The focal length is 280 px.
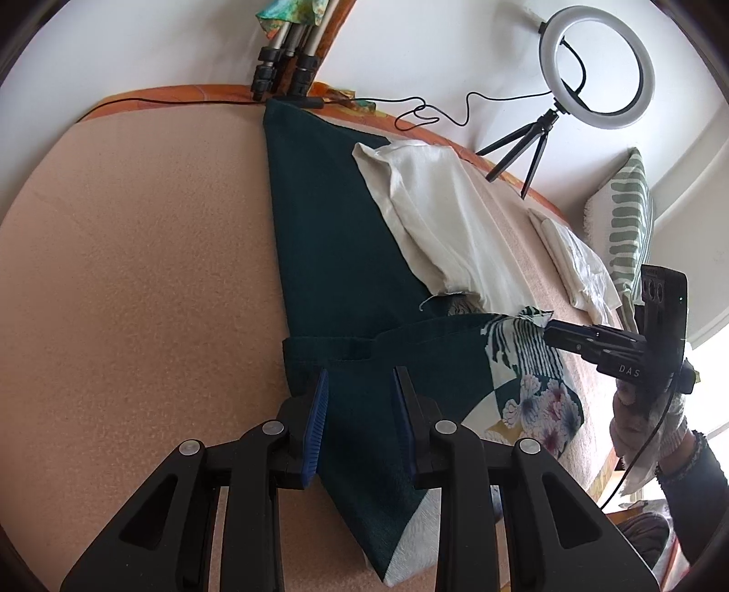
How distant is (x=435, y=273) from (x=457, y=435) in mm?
144

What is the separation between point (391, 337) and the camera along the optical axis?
6.34 inches

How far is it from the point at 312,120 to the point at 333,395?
0.278m

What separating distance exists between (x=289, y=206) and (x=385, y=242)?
7.6 cm

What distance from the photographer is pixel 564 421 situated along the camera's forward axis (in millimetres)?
187

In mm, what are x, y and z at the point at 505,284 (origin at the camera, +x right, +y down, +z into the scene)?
(146, -17, 254)

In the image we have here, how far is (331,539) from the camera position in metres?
0.101

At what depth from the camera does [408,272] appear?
20.0 cm

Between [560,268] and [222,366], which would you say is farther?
[560,268]

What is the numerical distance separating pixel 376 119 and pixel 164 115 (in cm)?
30.3

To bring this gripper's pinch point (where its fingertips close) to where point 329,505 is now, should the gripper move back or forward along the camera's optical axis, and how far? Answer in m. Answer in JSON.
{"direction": "back", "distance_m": 0.020}

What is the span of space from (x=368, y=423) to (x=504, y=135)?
2.054 feet

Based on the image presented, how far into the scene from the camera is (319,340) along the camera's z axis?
0.143 m

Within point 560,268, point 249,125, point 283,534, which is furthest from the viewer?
point 560,268

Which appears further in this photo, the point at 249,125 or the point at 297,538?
the point at 249,125

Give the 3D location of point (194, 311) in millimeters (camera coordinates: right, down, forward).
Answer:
(-89, 5, 133)

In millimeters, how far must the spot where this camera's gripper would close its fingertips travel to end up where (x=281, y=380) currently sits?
40

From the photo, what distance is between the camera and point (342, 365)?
0.468 ft

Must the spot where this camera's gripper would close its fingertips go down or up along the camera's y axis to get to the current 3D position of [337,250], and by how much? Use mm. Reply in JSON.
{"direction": "up", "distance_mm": 69}

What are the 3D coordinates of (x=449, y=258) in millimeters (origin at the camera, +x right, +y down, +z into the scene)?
(66, -32, 196)

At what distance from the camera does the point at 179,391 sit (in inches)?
4.37

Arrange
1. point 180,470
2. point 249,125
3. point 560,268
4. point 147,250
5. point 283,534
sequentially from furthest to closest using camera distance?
point 560,268, point 249,125, point 147,250, point 283,534, point 180,470

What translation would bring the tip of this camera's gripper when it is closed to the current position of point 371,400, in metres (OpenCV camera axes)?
(0.006, 0.015, 0.006)

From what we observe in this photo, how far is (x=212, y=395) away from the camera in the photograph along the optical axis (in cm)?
11.7

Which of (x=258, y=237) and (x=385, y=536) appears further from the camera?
(x=258, y=237)

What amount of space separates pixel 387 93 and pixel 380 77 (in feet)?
0.112

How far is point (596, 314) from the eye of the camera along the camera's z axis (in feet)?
1.095
